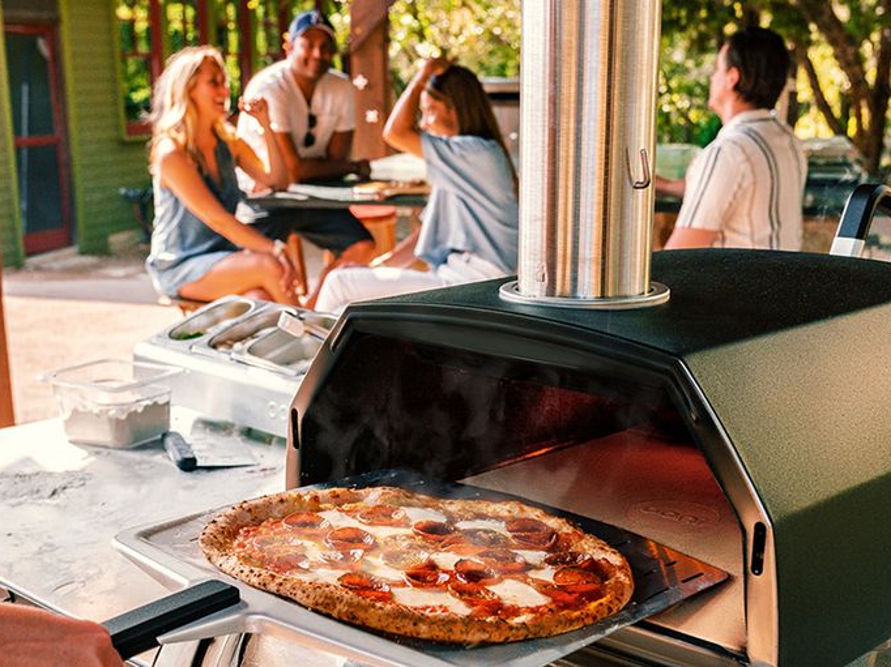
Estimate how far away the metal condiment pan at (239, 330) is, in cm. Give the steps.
Opposite edges: (207, 347), (281, 309)
True span ≈ 19.7 cm
Span in pixels = √((281 − 207)² + (347 − 309)²) = 83 px
Focal length ≈ 1180 px
Distance from the camera = focal length × true span / span in pixels = 1180 × 19.7 / 83 = 280.1 cm
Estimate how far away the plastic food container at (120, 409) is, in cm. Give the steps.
Opposite edges: (43, 378), (178, 378)
True span ≈ 30.1 cm
Span in pixels = 178 − 43 = 135 px
Distance from the camera = focal length × true span / span in pixels = 1180 × 30.1 / 135 = 263.1 cm
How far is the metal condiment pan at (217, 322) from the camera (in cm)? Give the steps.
Opposite edges: (160, 337), (261, 303)
True span ≈ 26.4 cm
Span in pixels = √((261 − 160)² + (337 − 303)²) = 107 px
Distance from the camera = focal length × true span / span in pixels = 1180 × 26.4 / 107 = 291.1 cm
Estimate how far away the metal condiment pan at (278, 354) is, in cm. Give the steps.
Opposite edges: (236, 347), (309, 366)
True span ≈ 17.1 cm
Span in pixels = √((309 − 236)² + (366 − 347)²) = 75 px
Distance from the camera = focal length × true span / span in pixels = 1180 × 17.1 / 75 = 269.0 cm
